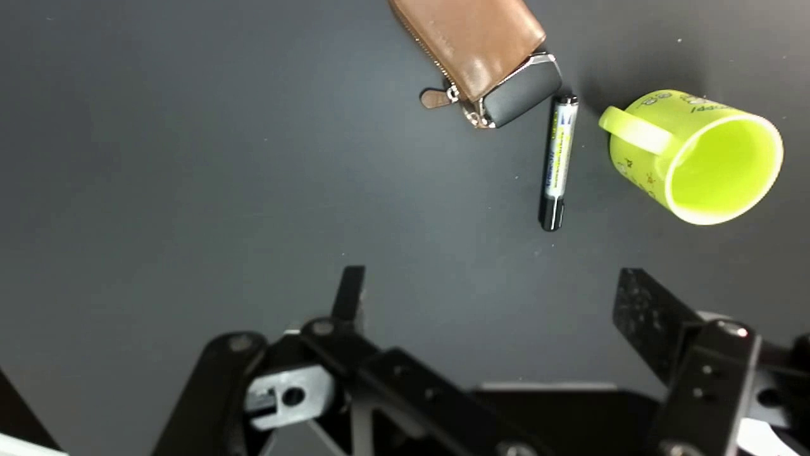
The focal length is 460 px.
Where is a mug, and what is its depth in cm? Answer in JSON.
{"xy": [704, 171], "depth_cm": 39.3}
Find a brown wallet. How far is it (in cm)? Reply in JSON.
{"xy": [479, 37], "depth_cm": 35.2}
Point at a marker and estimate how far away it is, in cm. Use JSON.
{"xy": [566, 103], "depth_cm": 39.0}
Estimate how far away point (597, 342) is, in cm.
54.0
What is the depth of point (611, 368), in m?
0.561
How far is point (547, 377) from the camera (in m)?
0.559
